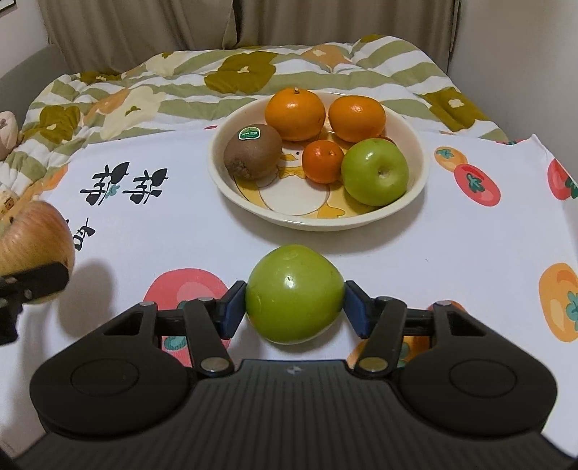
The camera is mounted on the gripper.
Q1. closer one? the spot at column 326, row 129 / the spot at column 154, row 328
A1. The spot at column 154, row 328, it seems.

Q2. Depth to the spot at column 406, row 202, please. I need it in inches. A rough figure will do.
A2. It's about 7 inches away.

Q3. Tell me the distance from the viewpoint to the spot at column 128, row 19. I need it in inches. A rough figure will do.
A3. Depth: 34 inches.

